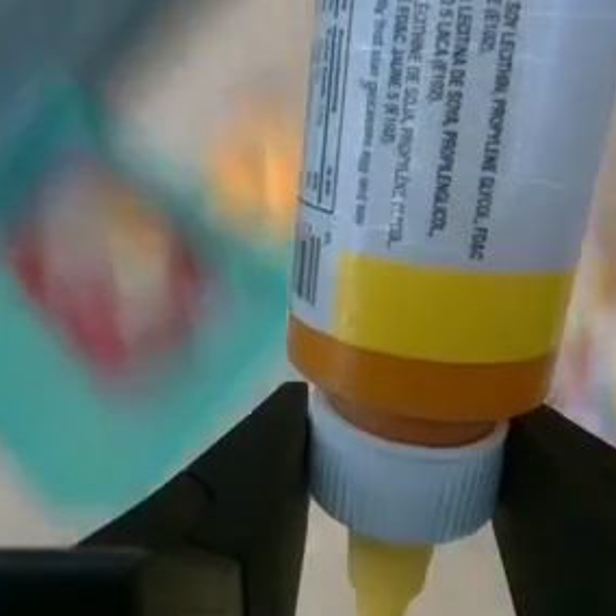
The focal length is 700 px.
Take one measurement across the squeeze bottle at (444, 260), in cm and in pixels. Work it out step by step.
True size: about 3.3 cm
Edges: (296, 246), (572, 273)
Apparent size = sqrt((572 - 296)^2 + (273 - 246)^2) = 277 px
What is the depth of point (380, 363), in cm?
8.1
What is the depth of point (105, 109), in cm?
56.6
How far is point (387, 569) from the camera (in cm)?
9.5
